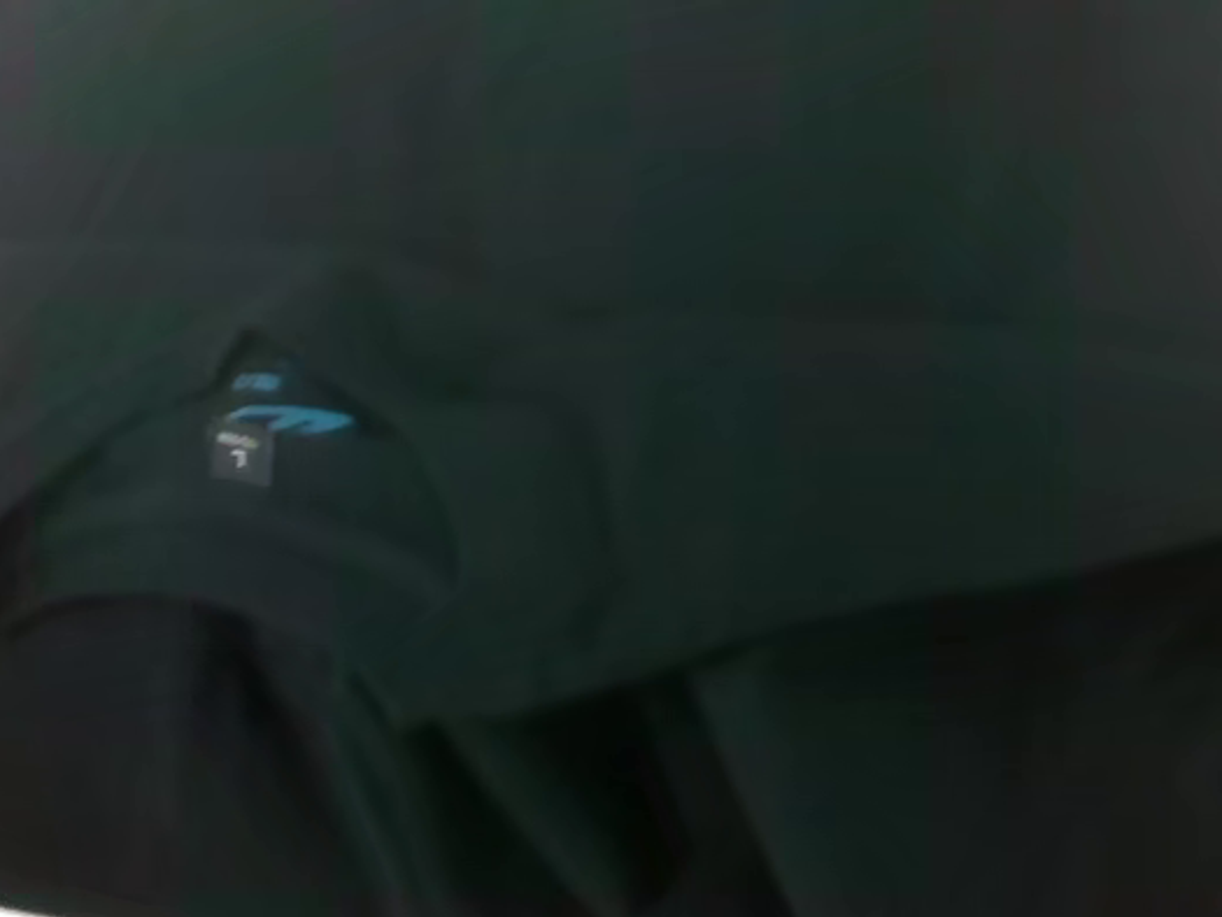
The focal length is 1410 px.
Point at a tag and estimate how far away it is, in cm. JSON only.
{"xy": [240, 443], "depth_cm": 36.3}
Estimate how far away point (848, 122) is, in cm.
33.1
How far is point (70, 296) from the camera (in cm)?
42.0
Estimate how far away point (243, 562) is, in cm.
33.1
